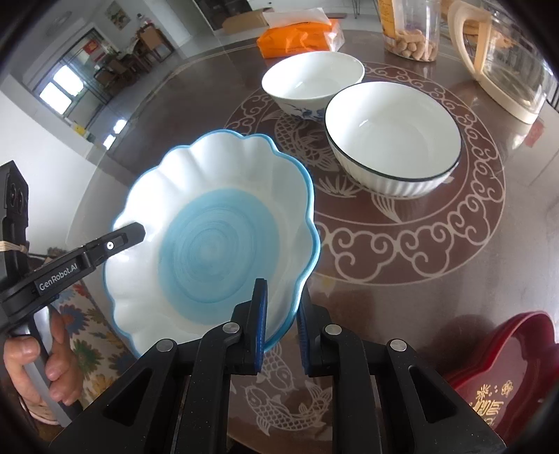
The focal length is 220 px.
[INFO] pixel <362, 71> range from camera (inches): 6.3
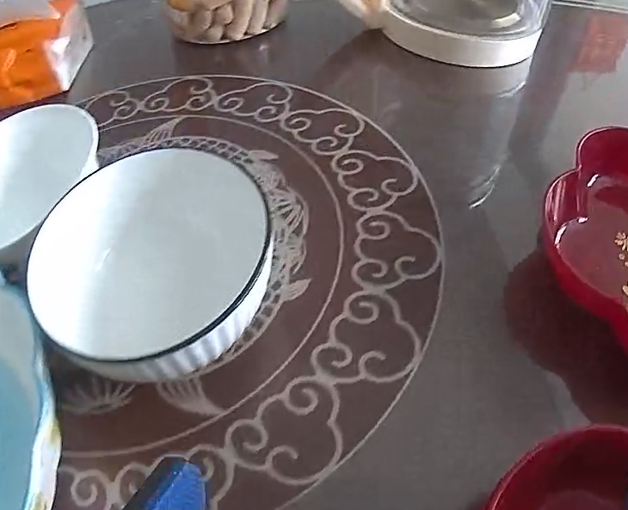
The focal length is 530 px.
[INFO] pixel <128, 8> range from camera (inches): 19.1
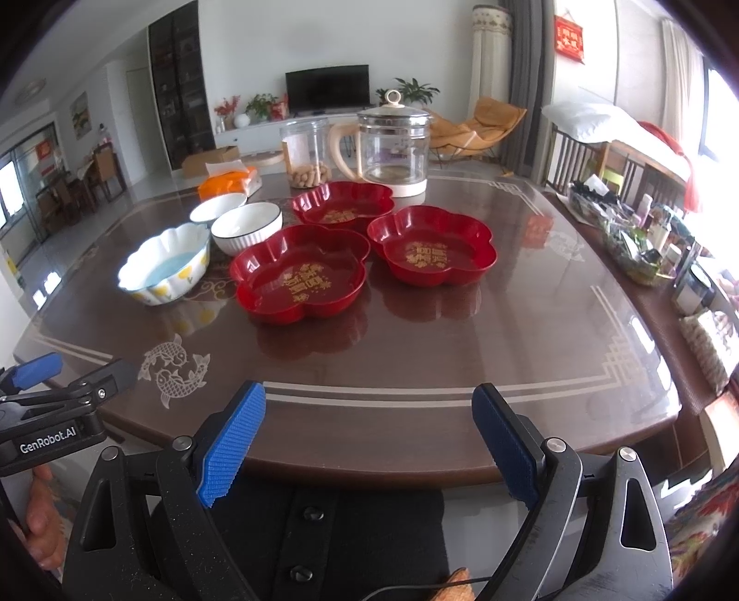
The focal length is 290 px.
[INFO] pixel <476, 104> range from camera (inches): 82.6
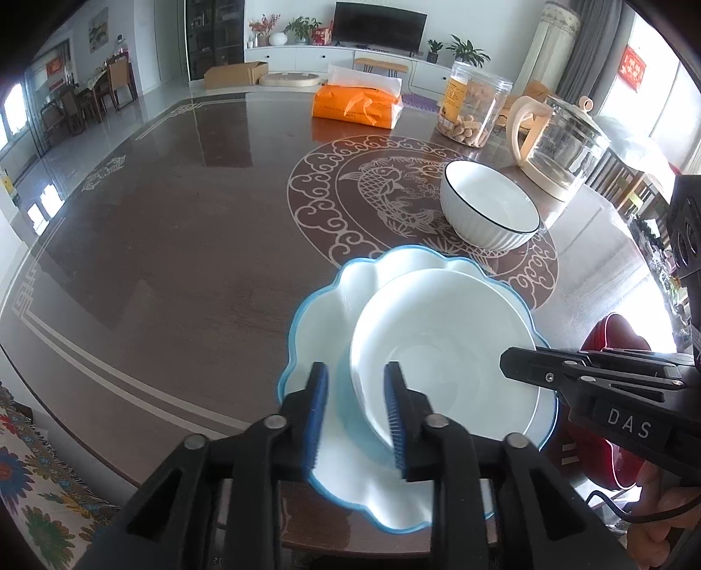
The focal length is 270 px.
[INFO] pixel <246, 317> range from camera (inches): 7.7
